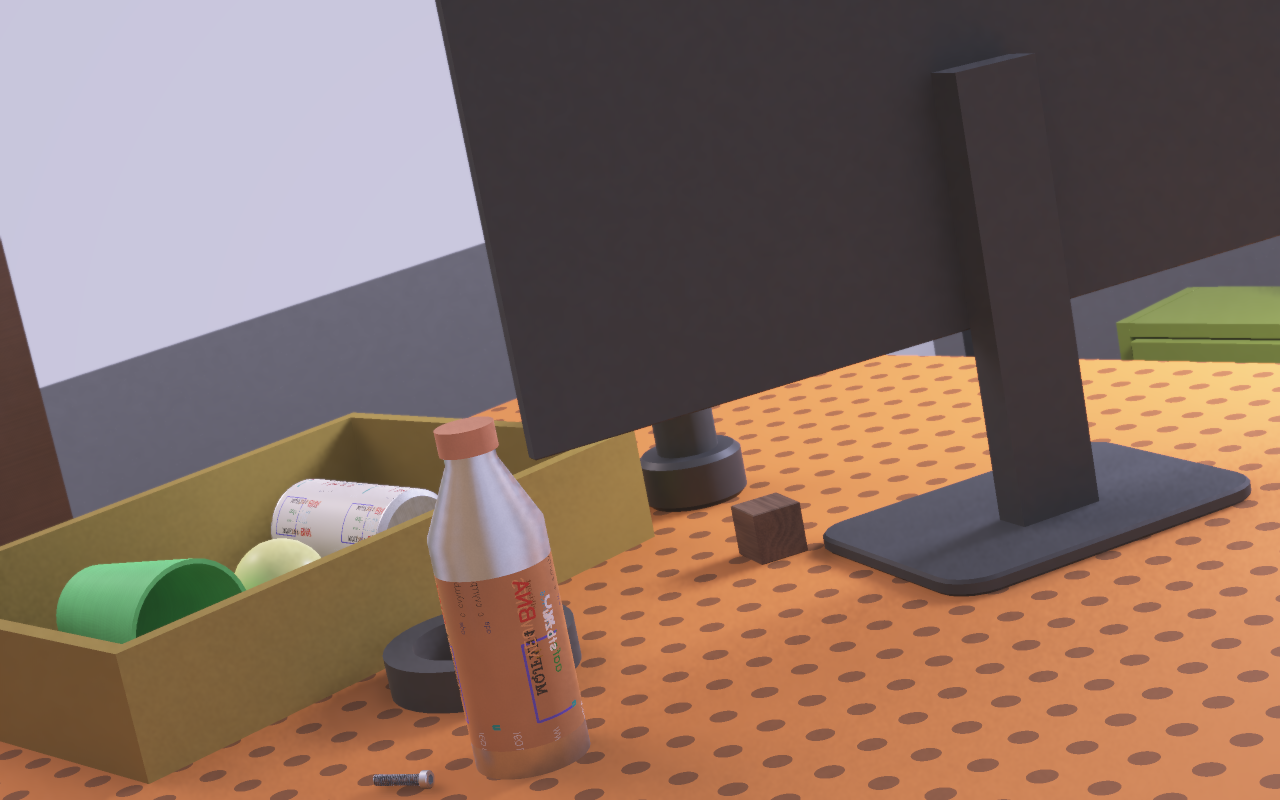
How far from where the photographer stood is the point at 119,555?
1.47m

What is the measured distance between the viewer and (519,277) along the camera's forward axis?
113.5 cm

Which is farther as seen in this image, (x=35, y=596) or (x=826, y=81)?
(x=35, y=596)

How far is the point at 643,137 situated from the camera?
1156 millimetres

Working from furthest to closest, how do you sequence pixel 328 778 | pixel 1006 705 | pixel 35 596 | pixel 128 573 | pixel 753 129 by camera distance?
1. pixel 35 596
2. pixel 128 573
3. pixel 753 129
4. pixel 328 778
5. pixel 1006 705

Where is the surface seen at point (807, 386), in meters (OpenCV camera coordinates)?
(0.136, -0.011, 1.748)

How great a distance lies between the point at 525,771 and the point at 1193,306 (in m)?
1.59

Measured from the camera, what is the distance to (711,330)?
1189 millimetres

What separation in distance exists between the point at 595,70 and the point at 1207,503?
440mm

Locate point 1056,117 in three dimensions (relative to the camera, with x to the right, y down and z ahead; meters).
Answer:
(0.246, -0.167, 1.270)

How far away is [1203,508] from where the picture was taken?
4.107 feet

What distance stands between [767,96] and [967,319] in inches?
7.37

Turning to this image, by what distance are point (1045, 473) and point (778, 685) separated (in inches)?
9.65

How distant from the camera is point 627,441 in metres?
1.40

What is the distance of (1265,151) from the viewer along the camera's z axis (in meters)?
1.34

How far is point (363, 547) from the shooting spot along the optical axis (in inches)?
49.23

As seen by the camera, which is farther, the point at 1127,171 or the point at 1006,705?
the point at 1127,171
